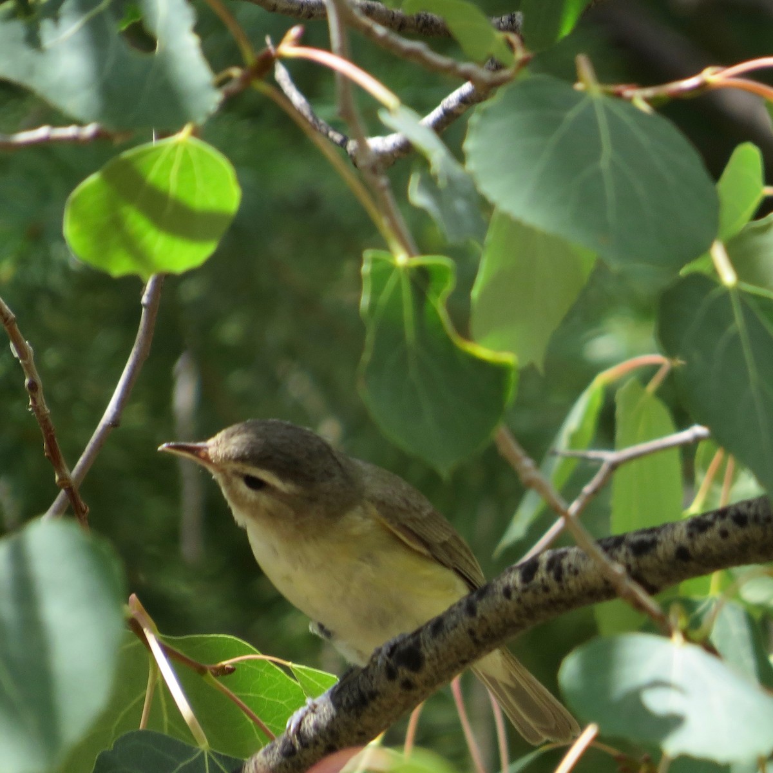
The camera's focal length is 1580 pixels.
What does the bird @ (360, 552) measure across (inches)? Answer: 1.7 inches
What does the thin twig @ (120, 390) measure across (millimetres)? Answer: 3 millimetres
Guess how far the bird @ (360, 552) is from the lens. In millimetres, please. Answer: 400 millimetres
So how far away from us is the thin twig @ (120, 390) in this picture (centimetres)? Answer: 33.6 centimetres
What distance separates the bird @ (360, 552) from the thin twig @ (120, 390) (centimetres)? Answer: 9.1 centimetres
